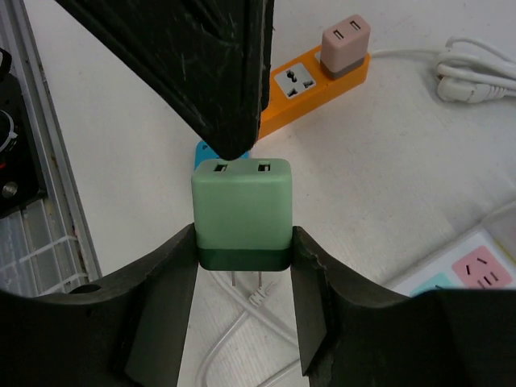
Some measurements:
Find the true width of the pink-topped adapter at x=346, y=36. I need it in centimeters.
~5.1cm
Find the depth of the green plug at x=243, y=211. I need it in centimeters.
~12.4cm
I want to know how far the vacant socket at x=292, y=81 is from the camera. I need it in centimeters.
~33.2cm
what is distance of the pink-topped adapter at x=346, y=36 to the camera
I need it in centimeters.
~28.2cm
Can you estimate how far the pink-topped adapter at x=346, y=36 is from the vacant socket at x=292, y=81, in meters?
~0.070m
